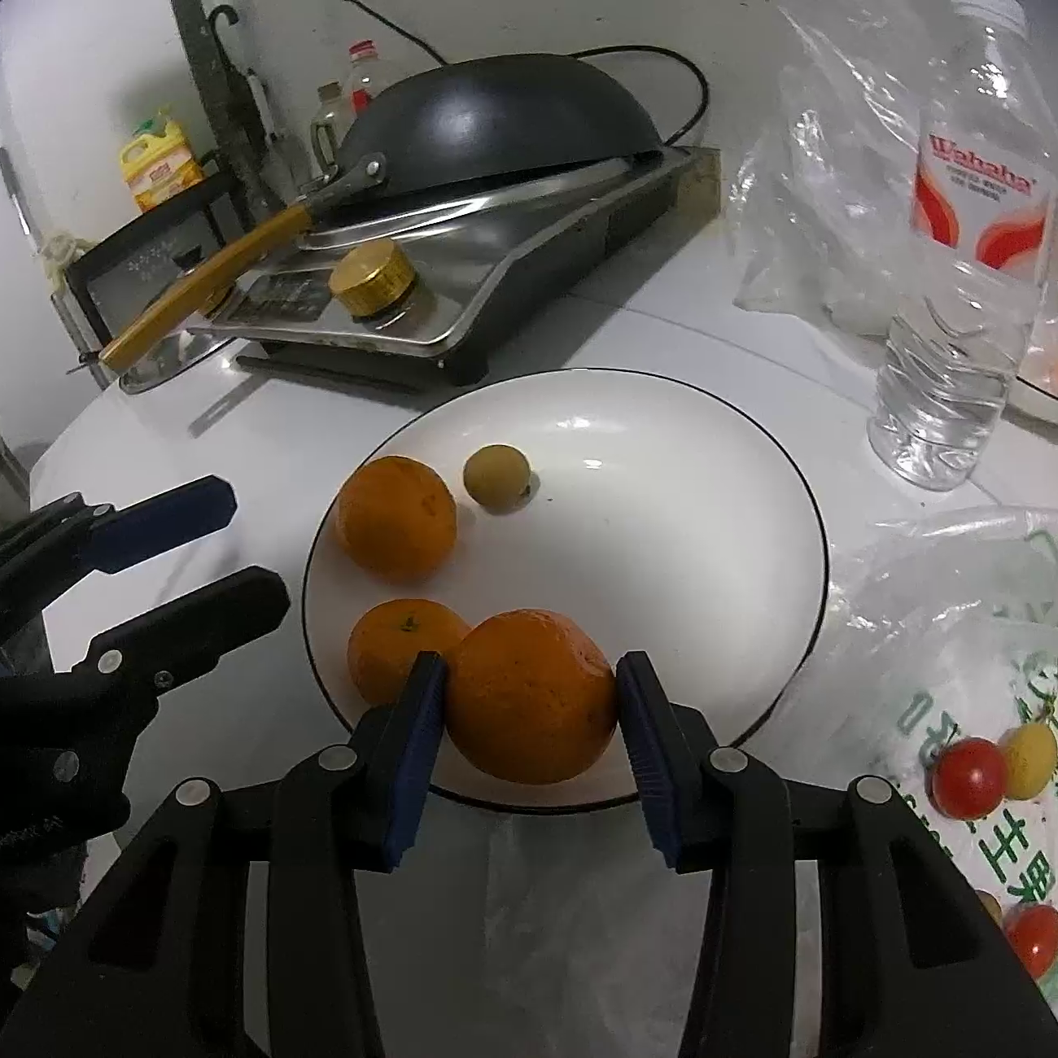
Is a gripper opening of 2.3 inches too small to fit around the small yellow fruit at (495, 475)?
no
To reach the small yellow fruit at (495, 475), which way would the white plate at (671, 526) need to slide across the image, right or left?
left
